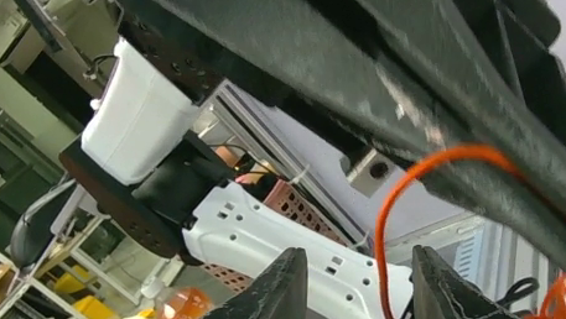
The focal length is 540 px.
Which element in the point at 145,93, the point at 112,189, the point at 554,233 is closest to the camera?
the point at 554,233

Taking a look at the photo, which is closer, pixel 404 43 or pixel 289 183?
pixel 404 43

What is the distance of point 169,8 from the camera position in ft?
0.406

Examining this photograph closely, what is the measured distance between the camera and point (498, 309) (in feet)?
0.297

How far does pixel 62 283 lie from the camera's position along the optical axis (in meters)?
3.988

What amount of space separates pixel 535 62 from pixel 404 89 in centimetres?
5.8

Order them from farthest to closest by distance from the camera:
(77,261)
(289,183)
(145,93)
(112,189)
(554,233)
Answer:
1. (77,261)
2. (289,183)
3. (112,189)
4. (145,93)
5. (554,233)

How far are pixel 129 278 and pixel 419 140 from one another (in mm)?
4307

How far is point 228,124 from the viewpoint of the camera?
0.762 m

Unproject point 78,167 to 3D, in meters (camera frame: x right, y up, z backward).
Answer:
(-0.161, -0.008, -0.458)

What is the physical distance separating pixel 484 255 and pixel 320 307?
0.285 meters

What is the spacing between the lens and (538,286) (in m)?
0.509

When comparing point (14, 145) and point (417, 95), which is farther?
point (14, 145)

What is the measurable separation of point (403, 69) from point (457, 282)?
45 millimetres

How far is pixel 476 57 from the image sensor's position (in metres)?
0.099

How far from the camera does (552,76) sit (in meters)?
0.134

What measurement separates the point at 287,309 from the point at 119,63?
28.0cm

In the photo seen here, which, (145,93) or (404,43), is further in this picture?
(145,93)

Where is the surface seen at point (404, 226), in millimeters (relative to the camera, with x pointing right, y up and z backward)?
(183, -101, -783)

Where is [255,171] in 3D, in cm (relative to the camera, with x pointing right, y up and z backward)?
(-3.6, -1.8, -78.4)

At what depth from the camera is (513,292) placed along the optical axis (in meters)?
0.527

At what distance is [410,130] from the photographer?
10.4 cm

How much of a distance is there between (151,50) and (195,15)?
0.192 meters
